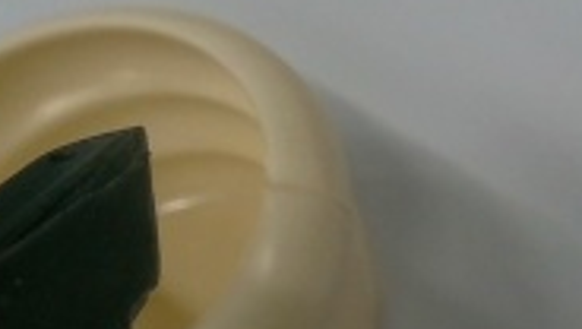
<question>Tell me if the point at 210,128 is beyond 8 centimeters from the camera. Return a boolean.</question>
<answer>true</answer>
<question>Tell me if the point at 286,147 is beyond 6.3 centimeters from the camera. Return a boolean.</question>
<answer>true</answer>
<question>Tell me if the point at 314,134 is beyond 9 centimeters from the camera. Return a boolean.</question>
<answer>true</answer>
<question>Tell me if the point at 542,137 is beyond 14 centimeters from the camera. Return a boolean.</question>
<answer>true</answer>
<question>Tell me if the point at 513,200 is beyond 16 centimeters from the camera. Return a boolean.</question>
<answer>true</answer>
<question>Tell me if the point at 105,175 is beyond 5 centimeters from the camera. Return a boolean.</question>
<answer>true</answer>
